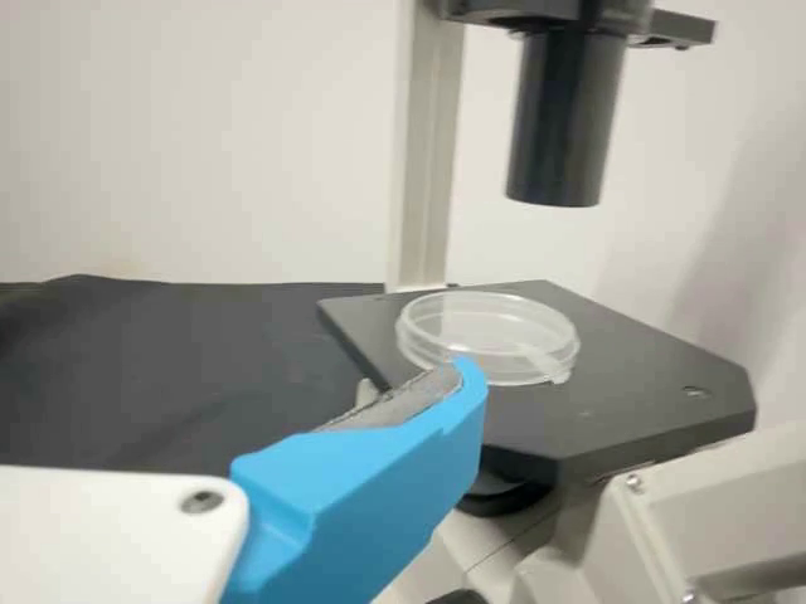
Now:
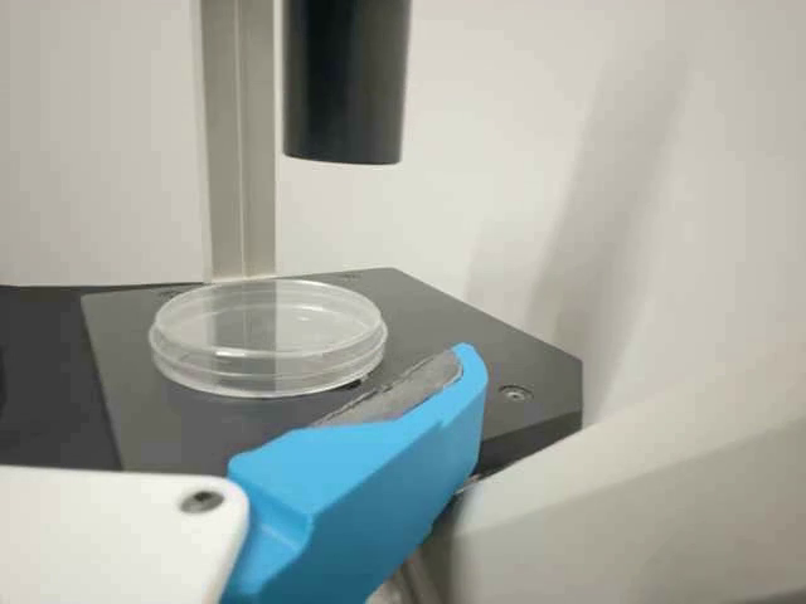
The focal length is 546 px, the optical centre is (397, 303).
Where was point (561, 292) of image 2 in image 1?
[703, 309]
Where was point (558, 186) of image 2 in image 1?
[702, 214]
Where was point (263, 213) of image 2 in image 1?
[440, 233]
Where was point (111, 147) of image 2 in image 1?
[264, 182]
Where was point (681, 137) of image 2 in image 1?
out of view
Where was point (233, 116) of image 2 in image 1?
[426, 155]
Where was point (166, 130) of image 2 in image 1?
[311, 167]
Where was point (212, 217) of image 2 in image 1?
[402, 235]
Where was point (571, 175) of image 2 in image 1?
[715, 204]
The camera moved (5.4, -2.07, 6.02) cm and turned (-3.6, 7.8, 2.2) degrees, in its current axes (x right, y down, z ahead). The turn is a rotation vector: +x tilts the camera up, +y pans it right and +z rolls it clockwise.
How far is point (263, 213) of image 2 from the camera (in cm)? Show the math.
Match in image 1: (440, 233)
Lens distortion: small
Without the rotation = (440, 233) rotated by (3.6, -7.8, -2.2) degrees = (362, 198)
Parallax in x = 362 - 263 = 99 px
Pixels from centre = 362 - 397 = -35 px
Depth = (focal length * move right - pixels from centre * move ahead) / parallax = (546 * 5.4 - (-35) * 6.02) / 99 = (2948.4 - (-210.7)) / 99 = 3159.1 / 99 = 31.9 cm
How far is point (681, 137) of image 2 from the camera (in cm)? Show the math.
Match in image 1: out of view, so can't triangulate
Estimated depth ≈ 26.5 cm
